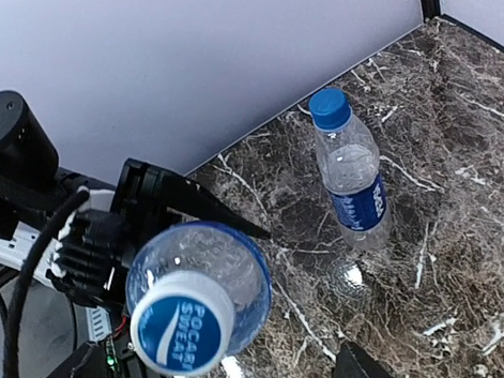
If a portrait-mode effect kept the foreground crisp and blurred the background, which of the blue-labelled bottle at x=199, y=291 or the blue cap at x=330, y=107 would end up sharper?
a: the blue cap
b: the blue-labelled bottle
b
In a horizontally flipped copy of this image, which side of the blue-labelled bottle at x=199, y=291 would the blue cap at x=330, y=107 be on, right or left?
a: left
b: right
a
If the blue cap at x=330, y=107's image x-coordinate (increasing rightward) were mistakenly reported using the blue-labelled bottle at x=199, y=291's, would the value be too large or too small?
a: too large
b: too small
b
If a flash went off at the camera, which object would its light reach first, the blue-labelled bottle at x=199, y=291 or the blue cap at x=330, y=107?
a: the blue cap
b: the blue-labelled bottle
b
